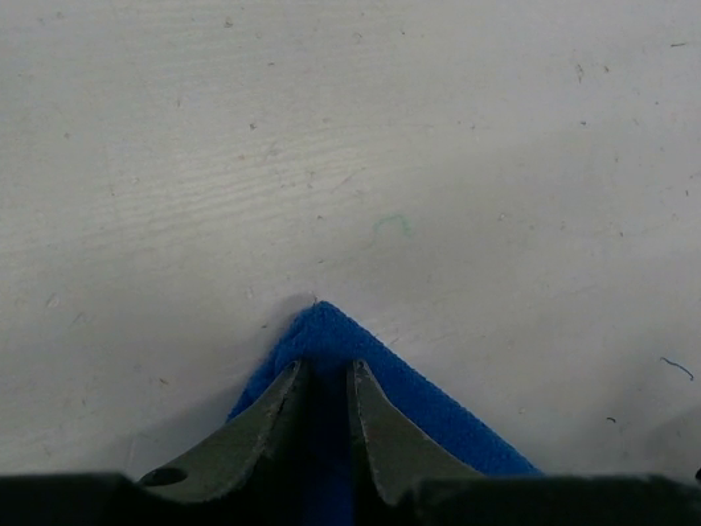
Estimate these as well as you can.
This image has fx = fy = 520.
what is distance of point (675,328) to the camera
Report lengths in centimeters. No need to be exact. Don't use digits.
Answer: Twenty-two centimetres.
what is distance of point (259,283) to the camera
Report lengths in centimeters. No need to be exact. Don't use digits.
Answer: Sixteen centimetres.
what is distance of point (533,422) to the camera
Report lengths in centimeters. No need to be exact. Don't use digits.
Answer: Nineteen centimetres.
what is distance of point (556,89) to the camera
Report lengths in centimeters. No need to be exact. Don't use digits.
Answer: Twenty centimetres.
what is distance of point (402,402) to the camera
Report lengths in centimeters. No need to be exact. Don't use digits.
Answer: Sixteen centimetres.
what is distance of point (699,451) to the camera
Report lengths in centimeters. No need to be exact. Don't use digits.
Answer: Twenty-three centimetres.
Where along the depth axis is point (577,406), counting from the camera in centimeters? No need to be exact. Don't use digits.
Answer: Twenty centimetres.
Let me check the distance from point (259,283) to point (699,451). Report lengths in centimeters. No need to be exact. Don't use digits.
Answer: Twenty-one centimetres.
